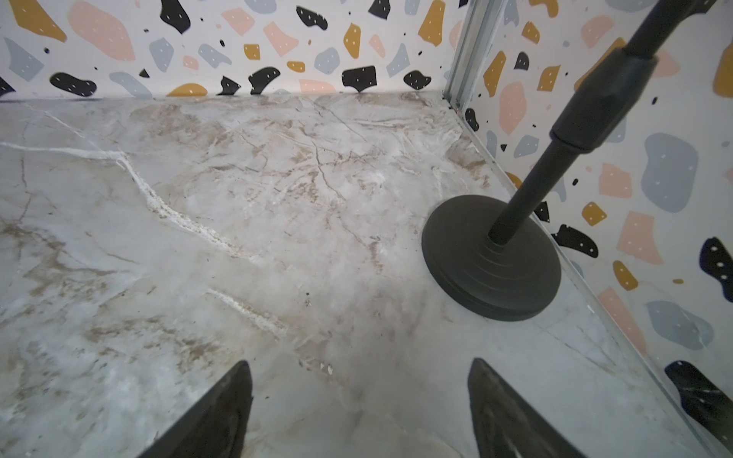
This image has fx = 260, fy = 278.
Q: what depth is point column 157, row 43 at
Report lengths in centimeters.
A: ~33.6 cm.
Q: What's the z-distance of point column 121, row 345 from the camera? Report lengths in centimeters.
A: ~16.6 cm.
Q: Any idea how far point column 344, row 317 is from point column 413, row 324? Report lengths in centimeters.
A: ~5.1 cm.
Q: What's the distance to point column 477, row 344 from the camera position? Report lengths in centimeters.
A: ~18.3 cm.
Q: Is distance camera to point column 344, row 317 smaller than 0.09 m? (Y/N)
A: N.
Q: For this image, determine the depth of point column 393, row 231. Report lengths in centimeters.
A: ~23.8 cm.
